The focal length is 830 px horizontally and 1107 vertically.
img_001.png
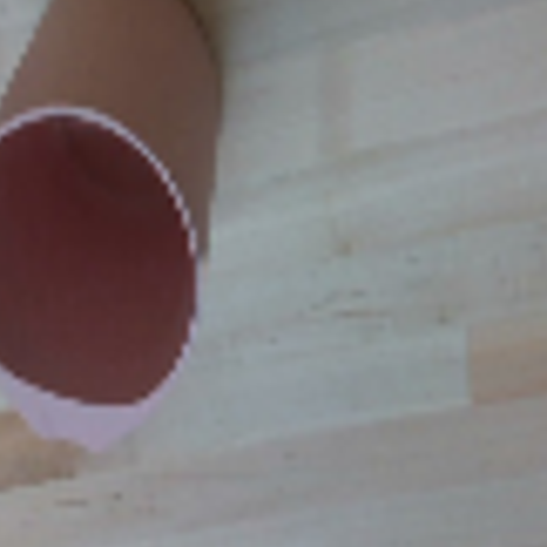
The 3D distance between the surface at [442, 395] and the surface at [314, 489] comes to 0.065 m.
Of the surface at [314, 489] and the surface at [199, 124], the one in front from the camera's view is the surface at [199, 124].
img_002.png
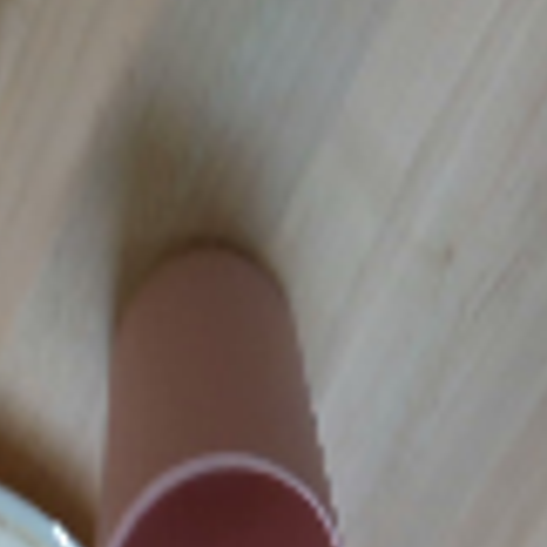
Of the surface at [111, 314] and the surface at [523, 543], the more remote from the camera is the surface at [523, 543].
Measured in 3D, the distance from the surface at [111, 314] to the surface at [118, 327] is 0.004 m.
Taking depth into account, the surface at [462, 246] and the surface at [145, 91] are 0.120 m apart.
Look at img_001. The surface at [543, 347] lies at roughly 0.341 m from the camera.
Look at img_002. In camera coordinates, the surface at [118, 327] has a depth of 0.294 m.
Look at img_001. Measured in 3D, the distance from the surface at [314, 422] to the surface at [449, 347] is 0.062 m.
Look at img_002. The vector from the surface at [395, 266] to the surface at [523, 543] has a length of 0.111 m.
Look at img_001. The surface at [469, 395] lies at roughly 0.350 m from the camera.
